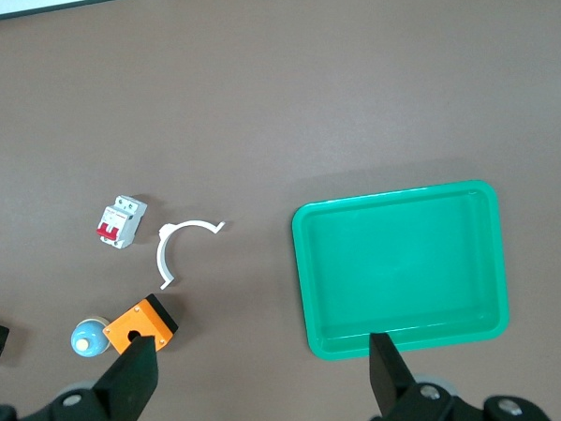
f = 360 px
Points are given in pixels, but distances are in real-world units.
Query: How far do you reckon pixel (94, 24) is from pixel (443, 323)?
Result: about 77.6 centimeters
Query: What is the depth value of pixel (443, 323)?
Result: about 61.7 centimeters
Query: Say how far pixel (150, 213) is from pixel (509, 343).
Result: about 66.0 centimeters
Query: Which one is deeper in the image, pixel (87, 404) or pixel (527, 59)?
Result: pixel (527, 59)
Query: is the camera less than 47 centimeters away from pixel (94, 24)
Result: no
